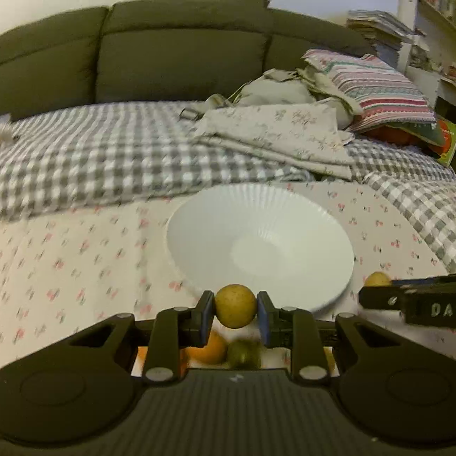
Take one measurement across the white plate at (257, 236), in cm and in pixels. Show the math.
Real size ~ 21.1 cm
Edge pixels: (168, 225), (353, 263)
Size in pixels = sqrt((353 - 168)**2 + (263 - 225)**2) = 189 px
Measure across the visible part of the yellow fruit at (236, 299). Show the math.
Real size ~ 2.5 cm
Edge pixels: (236, 284), (236, 328)
Size in pixels = 328 - 284 = 44 px
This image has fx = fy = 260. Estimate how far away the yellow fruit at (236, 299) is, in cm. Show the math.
Distance from the camera = focal length * real size / size in pixels = 260 * 2.5 / 44 = 14.8 cm
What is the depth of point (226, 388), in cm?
5.6
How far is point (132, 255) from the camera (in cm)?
29.8
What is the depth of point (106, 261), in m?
0.29
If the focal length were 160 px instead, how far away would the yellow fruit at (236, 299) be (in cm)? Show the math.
Distance from the camera = focal length * real size / size in pixels = 160 * 2.5 / 44 = 9.1 cm
